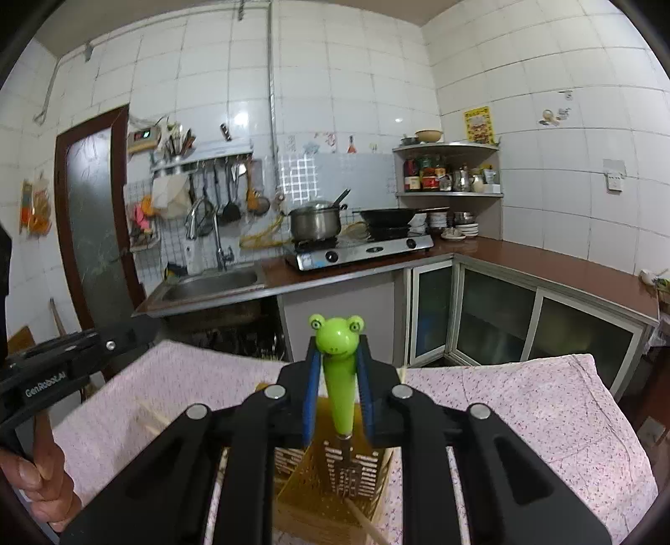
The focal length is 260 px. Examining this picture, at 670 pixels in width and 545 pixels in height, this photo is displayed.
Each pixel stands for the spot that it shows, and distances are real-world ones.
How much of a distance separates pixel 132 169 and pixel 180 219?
1.486 feet

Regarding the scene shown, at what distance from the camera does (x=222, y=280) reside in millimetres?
1105

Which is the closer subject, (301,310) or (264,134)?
(301,310)

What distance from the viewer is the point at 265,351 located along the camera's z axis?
4.495ft

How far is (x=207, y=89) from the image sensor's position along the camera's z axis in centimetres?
108.7

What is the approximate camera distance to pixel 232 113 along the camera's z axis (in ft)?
3.908

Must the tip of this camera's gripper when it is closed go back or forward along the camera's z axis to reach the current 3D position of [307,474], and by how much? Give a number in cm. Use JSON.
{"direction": "forward", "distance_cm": 5.6}

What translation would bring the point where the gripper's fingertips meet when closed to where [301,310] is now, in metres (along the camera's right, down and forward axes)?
(-0.143, 0.109, 0.927)

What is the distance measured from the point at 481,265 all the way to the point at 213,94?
173.9 centimetres

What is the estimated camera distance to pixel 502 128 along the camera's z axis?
4.005 feet

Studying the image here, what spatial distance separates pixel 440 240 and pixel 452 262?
31.5cm

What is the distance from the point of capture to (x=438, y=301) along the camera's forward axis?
51.58 inches

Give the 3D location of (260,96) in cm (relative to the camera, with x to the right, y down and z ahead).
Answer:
(-44.9, -107.0, 121.8)

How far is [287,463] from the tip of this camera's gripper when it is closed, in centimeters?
21.3

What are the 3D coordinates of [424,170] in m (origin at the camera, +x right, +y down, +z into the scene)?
(0.591, -0.700, 1.551)

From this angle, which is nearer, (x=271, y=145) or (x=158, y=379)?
(x=158, y=379)

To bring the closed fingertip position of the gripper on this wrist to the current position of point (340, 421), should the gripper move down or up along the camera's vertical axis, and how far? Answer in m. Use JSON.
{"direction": "down", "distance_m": 0.045}

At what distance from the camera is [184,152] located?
3.576ft

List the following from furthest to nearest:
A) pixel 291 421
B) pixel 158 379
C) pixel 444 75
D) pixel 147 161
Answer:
pixel 444 75 → pixel 147 161 → pixel 158 379 → pixel 291 421

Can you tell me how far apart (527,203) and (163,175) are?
6.880 feet

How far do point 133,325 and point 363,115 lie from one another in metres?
1.777

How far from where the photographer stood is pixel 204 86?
1.070 m

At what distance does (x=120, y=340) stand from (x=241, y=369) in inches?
16.25

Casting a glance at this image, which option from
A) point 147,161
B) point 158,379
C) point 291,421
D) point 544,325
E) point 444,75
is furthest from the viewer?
point 444,75

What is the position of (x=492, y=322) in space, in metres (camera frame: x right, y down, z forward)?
(0.794, 0.236, 1.122)

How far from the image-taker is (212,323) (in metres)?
0.963

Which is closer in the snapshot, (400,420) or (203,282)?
(400,420)
